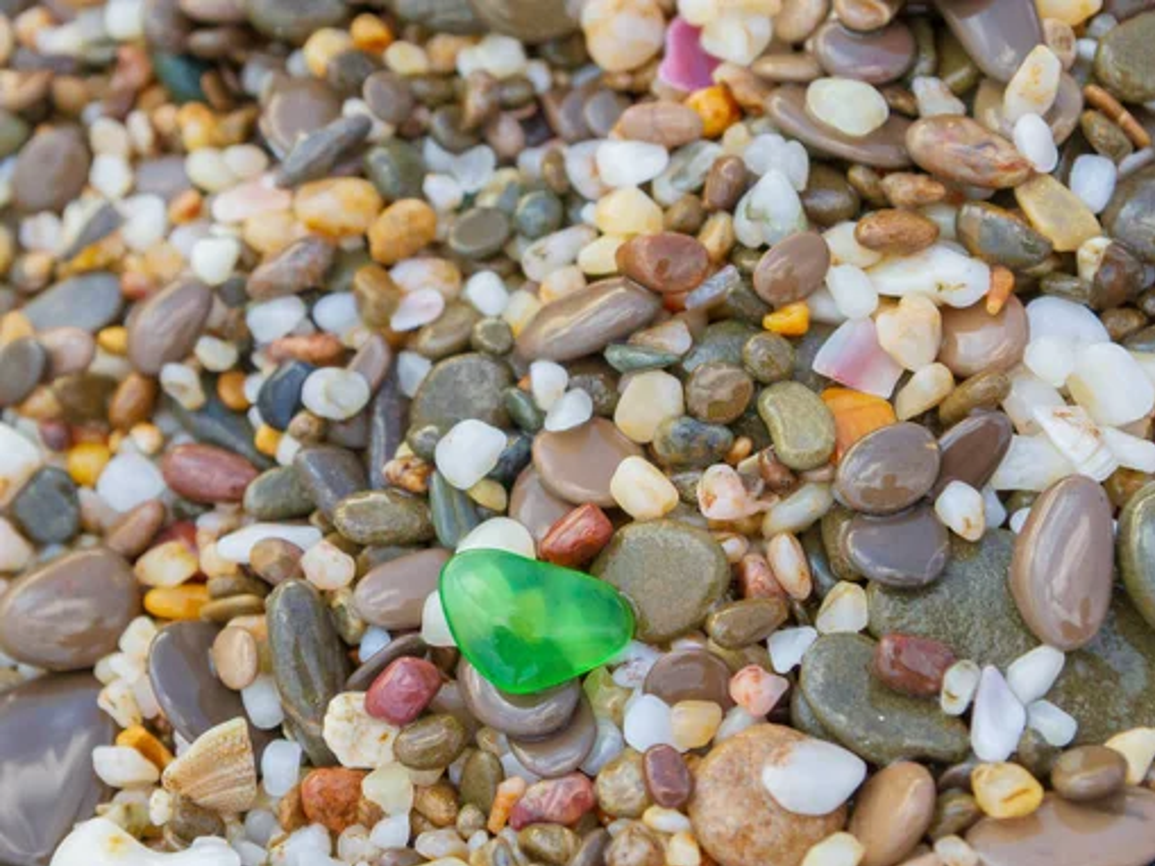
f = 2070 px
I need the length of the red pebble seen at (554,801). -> Around 11 mm, longest side.
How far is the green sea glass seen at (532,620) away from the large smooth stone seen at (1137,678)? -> Close to 75 mm.
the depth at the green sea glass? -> Approximately 254 mm.
